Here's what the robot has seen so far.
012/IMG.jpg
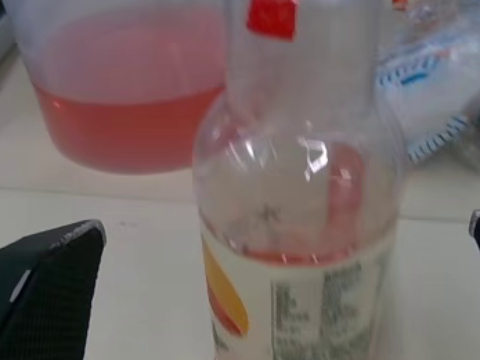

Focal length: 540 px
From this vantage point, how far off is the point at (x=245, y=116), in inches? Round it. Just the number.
5
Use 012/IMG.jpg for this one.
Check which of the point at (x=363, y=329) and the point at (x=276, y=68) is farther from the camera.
point at (x=363, y=329)
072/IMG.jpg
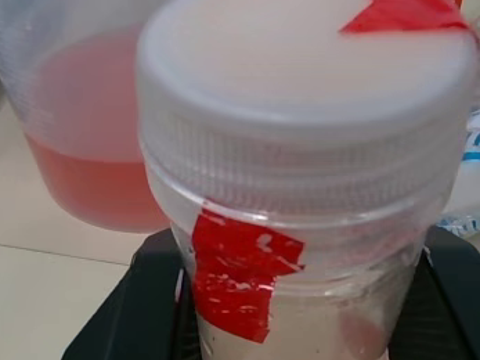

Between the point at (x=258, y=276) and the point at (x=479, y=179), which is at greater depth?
point at (x=479, y=179)
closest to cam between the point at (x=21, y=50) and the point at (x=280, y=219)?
point at (x=280, y=219)
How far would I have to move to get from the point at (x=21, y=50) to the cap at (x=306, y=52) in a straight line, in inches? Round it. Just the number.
8
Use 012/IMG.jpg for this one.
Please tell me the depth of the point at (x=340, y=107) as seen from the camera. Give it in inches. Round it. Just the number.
5
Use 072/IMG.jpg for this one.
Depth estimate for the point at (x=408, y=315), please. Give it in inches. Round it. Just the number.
3
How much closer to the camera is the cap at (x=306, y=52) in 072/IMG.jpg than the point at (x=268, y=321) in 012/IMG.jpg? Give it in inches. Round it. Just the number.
4
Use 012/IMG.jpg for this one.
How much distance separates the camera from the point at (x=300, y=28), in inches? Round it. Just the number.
4
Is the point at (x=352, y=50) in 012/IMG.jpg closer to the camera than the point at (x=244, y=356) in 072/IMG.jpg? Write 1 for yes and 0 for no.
0
